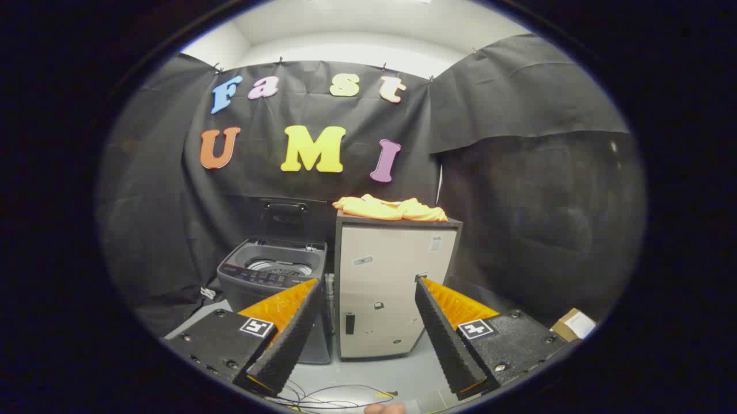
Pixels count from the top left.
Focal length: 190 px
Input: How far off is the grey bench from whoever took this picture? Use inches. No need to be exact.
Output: no grey bench in this image
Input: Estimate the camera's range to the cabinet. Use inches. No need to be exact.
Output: 22 inches
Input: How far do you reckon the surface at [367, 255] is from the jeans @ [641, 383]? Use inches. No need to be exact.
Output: jeans not found
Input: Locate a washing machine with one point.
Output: [270, 275]
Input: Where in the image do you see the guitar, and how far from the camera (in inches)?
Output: not in frame
